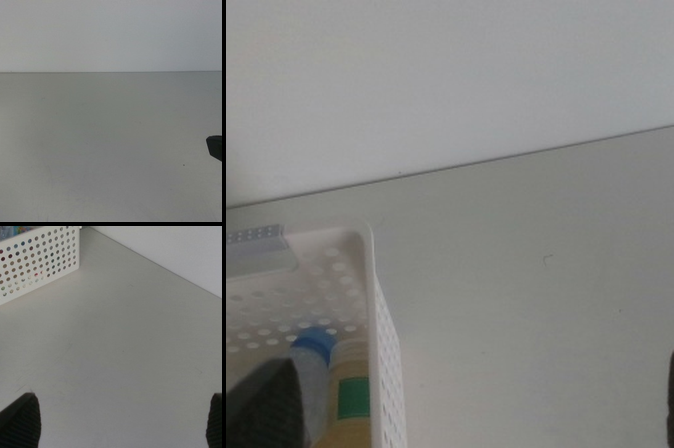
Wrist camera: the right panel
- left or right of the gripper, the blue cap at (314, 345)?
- Left.
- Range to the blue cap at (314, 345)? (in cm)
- Roughly 46.6 cm from the viewpoint.
